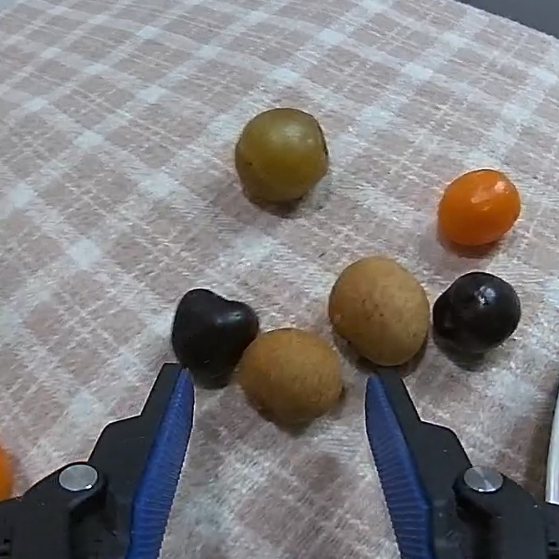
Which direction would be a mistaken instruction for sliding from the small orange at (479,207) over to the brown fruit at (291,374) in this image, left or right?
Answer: right
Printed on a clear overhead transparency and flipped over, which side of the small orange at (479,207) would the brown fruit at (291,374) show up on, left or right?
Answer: right
